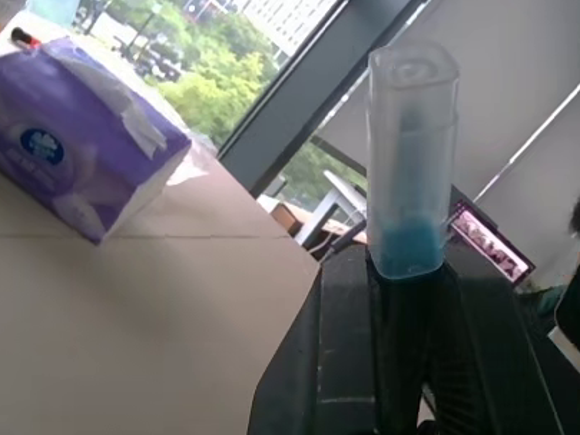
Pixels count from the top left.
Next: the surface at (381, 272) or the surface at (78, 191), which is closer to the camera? the surface at (381, 272)
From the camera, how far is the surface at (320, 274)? around 8.3 cm
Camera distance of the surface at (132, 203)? around 38.6 cm
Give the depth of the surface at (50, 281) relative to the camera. around 32.2 cm
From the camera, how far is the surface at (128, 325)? around 33.6 cm
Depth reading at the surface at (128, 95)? around 40.2 cm
